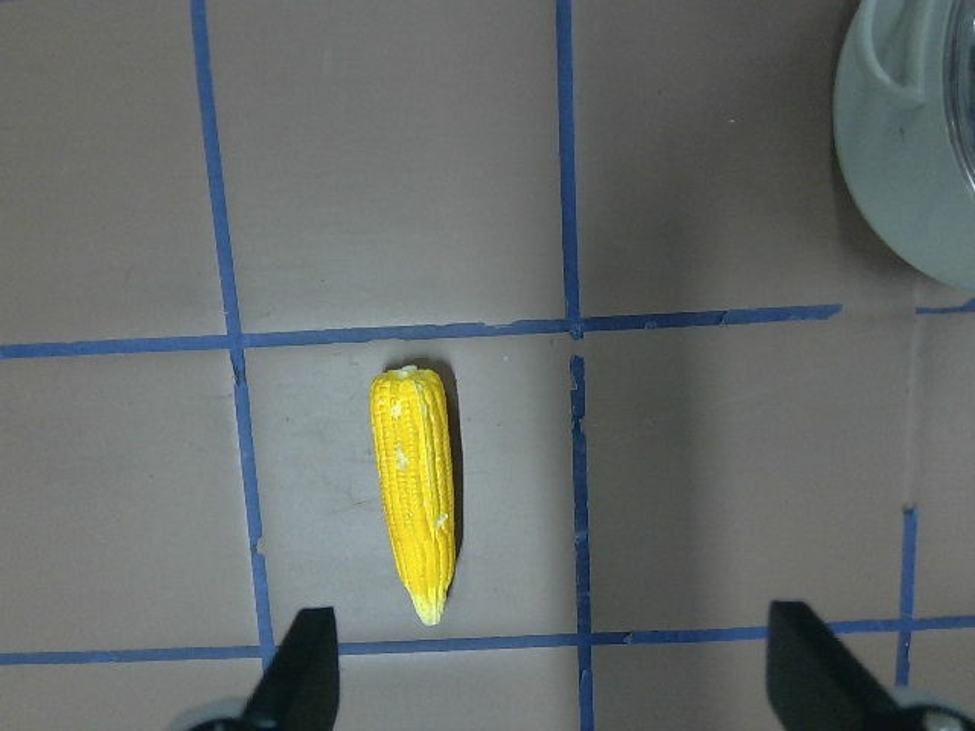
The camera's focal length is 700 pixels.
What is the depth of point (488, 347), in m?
0.50
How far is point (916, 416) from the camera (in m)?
0.50
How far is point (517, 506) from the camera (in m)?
0.52
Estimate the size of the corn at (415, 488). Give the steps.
Physical size ≈ 18.7 cm
Edges: (404, 368), (428, 625)
Apparent size = √((428 − 404)² + (625 − 368)²) = 258 px
